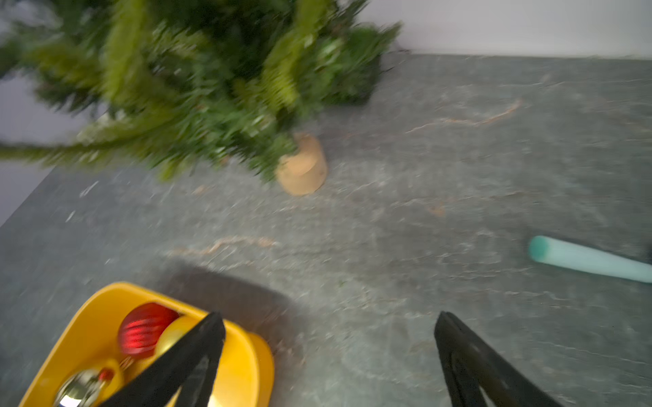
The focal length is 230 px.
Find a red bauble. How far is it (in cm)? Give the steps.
Pixel: (146, 323)
Edges: (126, 316), (158, 338)
Apparent span = √((158 − 126)² + (338 − 316)²) = 39 px
Real span ≈ 4.4 cm
Distance from the camera = focal length × real span ÷ apparent span = 230 × 4.4 ÷ 39 = 25.9 cm
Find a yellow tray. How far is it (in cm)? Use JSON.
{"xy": [87, 344], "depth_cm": 26.9}
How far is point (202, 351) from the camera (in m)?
0.081
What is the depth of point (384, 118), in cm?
38.4
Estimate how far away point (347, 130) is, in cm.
38.9
